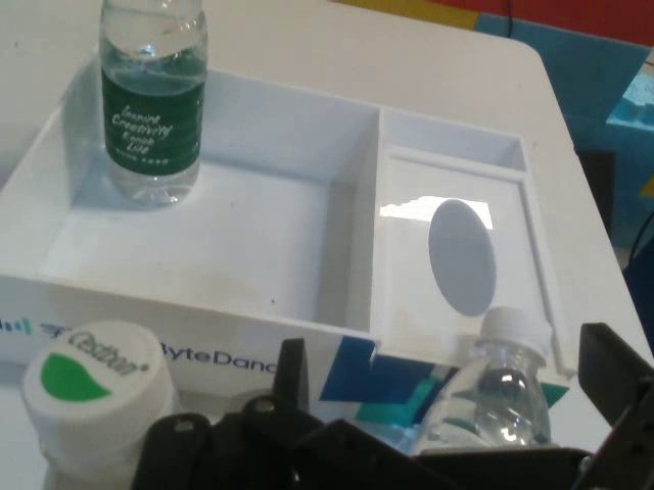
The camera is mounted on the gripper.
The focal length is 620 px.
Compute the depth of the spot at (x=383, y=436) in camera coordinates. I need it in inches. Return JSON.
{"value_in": 13.9}

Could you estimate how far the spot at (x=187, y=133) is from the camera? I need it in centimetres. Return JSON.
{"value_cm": 38.8}

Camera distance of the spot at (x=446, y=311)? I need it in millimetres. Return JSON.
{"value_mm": 324}

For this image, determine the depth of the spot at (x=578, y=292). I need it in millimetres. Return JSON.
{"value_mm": 463}

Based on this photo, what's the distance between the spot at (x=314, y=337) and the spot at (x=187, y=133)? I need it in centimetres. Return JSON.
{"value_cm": 16.7}

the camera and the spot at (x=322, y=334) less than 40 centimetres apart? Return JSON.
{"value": true}

